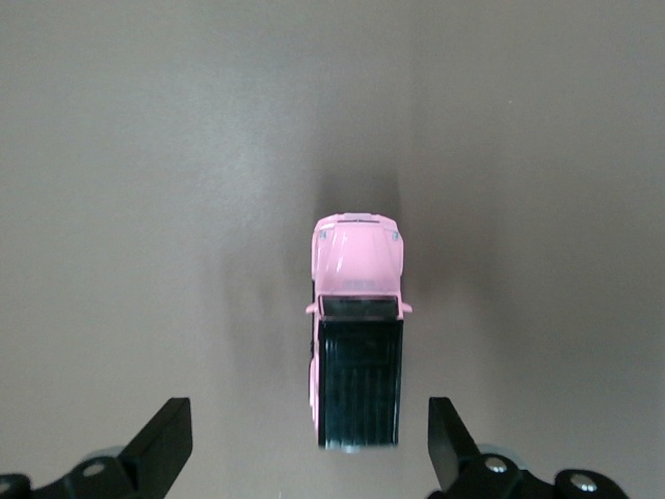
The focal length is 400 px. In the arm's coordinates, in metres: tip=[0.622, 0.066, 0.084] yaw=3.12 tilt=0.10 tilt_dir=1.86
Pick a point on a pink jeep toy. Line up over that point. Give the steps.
Pink jeep toy: pixel (358, 309)
Going straight down, the gripper lands at: (312, 372)
Gap right in the picture ≈ 0.023 m
Gap up in the picture ≈ 0.031 m
Picture right, in the arm's axes = (cos(yaw), sin(yaw)) = (cos(3.12), sin(3.12)) = (-1.000, 0.022)
Picture up, in the arm's axes = (-sin(yaw), cos(yaw)) = (-0.022, -1.000)
Move = gap right × picture right + gap up × picture up = 0.023 × (-1.000, 0.022) + 0.031 × (-0.022, -1.000) = (-0.024, -0.030) m
Target = tip + move = (0.622, 0.066) + (-0.024, -0.030) = (0.598, 0.036) m
Distance to move = √((-0.024)² + (-0.030)²) = 0.038 m
Lined up before moving (within 0.02 m)? 0.038 ≥ 0.02, so no
